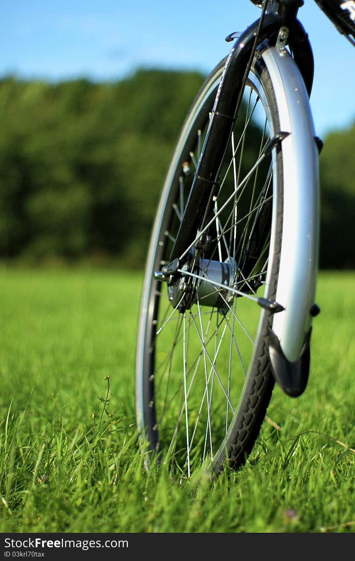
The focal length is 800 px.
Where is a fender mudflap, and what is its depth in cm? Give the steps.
Position in the image: (289, 368)
Opposite edges: (271, 329), (297, 396)
Apparent span = sqrt((297 - 271)^2 + (396 - 329)^2) = 72 px
Actual span ≈ 8.9 cm
Depth = focal length * actual span / apparent span = 800 * 8.9 / 72 = 98.9 cm
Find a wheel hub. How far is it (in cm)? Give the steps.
Position in the image: (202, 284)
Opposite edges: (168, 294), (235, 274)
Apparent span = sqrt((235 - 168)^2 + (294 - 274)^2) = 70 px
Actual span ≈ 10.7 cm
Depth = focal length * actual span / apparent span = 800 * 10.7 / 70 = 122.3 cm
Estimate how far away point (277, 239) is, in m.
1.004
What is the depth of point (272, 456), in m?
1.197
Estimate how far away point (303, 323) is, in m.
0.980
